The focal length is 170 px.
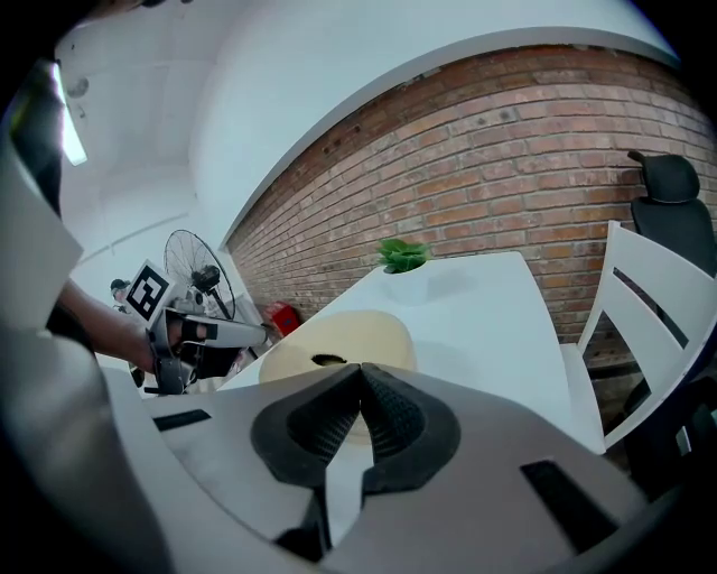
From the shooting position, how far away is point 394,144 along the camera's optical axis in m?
0.534

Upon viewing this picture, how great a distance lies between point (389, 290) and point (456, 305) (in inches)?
8.98

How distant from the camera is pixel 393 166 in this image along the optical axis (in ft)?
1.903

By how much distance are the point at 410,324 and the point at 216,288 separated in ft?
4.731

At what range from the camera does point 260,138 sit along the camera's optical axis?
70.5 centimetres

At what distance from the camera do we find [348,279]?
99.0 centimetres

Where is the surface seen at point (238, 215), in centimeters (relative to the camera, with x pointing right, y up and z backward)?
(-105.8, 58.6, -122.7)

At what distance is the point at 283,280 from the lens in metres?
1.470

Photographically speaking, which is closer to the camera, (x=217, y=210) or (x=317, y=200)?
(x=317, y=200)

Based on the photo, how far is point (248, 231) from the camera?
148.7 centimetres

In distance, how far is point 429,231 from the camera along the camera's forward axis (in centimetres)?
62.5

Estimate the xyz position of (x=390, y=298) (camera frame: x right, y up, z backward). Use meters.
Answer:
(0.088, -0.045, -0.487)

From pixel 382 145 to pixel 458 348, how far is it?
28.68 inches

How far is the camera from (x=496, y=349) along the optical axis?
8.24 inches

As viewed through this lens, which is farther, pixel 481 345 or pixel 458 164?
pixel 458 164

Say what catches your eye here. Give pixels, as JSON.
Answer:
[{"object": "box", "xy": [335, 343]}]

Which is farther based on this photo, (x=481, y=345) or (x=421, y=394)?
(x=481, y=345)

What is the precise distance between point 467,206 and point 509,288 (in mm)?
343
